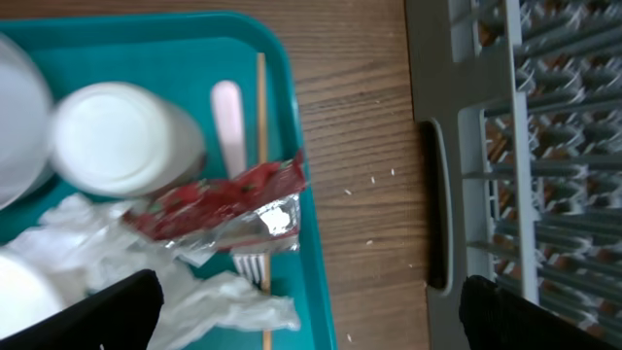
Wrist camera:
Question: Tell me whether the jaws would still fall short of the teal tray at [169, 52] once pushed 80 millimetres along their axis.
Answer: Yes

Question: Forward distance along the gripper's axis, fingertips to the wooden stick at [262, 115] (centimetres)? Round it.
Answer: 18 centimetres

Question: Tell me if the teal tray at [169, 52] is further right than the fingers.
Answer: No

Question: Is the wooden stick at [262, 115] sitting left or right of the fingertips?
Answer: Left

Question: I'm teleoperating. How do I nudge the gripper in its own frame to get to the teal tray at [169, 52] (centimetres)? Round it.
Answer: 11 centimetres left, then 5 centimetres up, then 18 centimetres forward

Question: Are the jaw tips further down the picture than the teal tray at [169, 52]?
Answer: Yes

